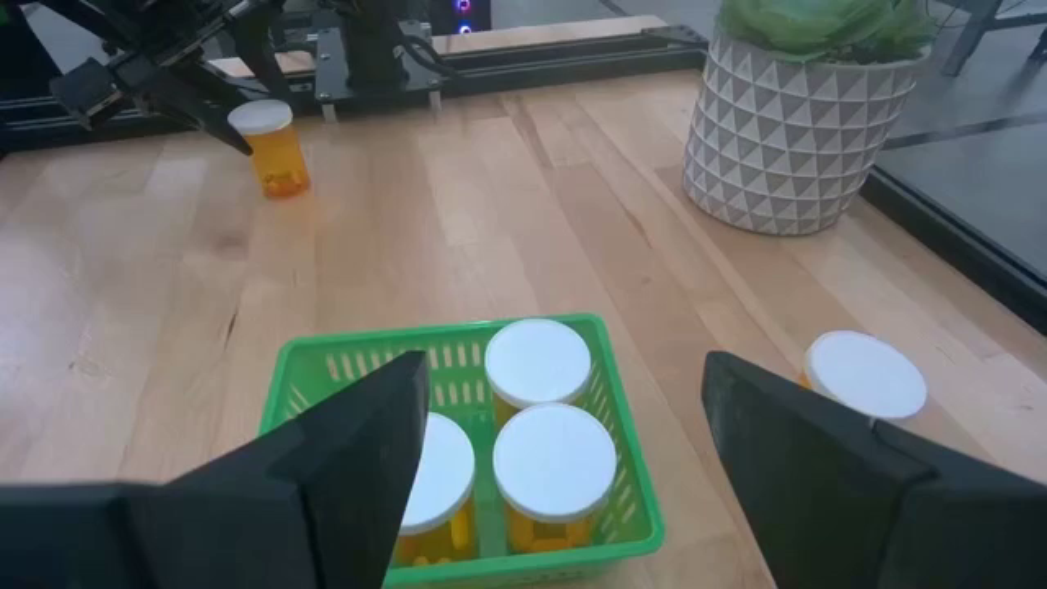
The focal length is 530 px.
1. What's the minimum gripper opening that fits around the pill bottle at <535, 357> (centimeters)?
4 cm
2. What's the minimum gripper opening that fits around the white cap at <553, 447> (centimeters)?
4 cm
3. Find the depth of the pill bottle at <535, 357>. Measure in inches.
9 in
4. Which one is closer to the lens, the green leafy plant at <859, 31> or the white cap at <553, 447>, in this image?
the white cap
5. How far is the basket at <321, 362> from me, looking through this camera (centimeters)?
25 cm
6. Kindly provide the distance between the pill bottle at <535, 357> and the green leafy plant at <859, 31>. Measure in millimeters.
267 mm
